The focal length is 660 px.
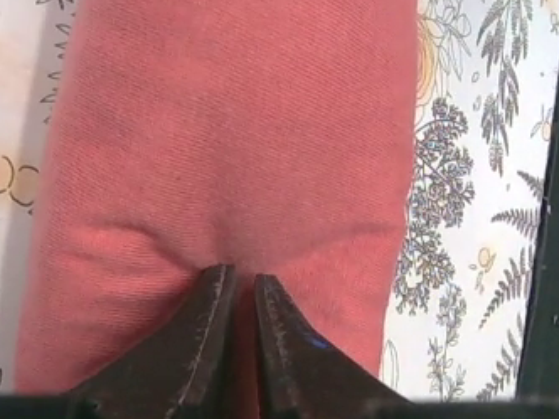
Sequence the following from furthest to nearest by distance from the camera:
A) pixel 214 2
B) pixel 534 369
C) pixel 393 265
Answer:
1. pixel 534 369
2. pixel 393 265
3. pixel 214 2

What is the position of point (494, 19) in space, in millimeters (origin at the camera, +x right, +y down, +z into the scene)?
(88, -78, 273)

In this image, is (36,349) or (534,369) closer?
(36,349)

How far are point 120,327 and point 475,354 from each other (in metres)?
0.178

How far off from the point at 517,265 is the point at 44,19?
0.711ft

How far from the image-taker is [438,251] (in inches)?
9.81

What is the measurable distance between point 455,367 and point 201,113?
17.4cm

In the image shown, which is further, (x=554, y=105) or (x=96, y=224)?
(x=554, y=105)

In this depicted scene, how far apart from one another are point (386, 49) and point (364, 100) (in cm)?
1.2

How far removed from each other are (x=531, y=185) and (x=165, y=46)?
0.708ft

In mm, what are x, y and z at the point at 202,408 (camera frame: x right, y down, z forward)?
(-10, 26, 87)

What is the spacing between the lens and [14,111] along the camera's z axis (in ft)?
0.482

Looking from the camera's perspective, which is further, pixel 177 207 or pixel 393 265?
pixel 393 265

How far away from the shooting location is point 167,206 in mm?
126

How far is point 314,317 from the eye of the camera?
0.151 meters

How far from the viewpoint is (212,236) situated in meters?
0.133

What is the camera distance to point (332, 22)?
5.30 inches

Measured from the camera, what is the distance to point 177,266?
13.3 centimetres

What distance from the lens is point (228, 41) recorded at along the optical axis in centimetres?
12.5

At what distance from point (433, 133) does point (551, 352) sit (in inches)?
5.07

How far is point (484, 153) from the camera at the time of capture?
0.268m

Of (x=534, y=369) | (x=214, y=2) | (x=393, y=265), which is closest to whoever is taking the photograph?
(x=214, y=2)

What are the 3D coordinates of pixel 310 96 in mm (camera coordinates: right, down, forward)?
(6, -23, 135)
